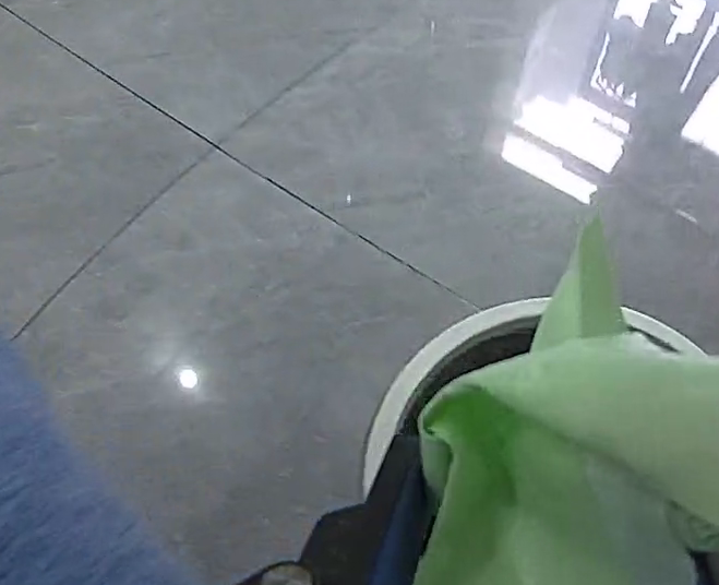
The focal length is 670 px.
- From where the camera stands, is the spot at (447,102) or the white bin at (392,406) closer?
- The white bin at (392,406).
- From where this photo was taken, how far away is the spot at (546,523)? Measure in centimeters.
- About 9.6 cm.
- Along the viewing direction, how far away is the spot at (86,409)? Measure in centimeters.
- About 67.0 cm.
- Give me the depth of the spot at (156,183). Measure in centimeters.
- About 83.5 cm.
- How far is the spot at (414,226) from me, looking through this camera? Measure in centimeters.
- About 80.0 cm.
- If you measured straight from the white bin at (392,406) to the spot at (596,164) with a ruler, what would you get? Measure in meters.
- About 0.619 m.
